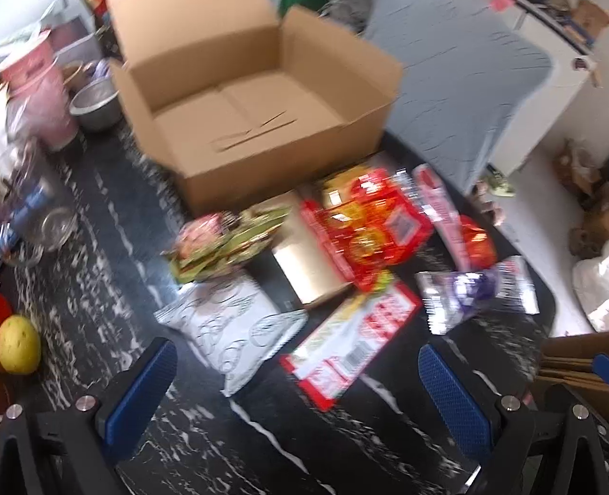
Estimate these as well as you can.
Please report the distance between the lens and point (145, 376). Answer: Maybe 3.1 inches.
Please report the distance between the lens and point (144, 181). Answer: Maybe 11.7 inches.
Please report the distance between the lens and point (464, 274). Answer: Maybe 9.9 inches.
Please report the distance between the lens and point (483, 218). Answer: Maybe 13.2 inches.
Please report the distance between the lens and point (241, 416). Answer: Maybe 8.1 inches.
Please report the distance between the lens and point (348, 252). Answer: Maybe 9.3 inches.
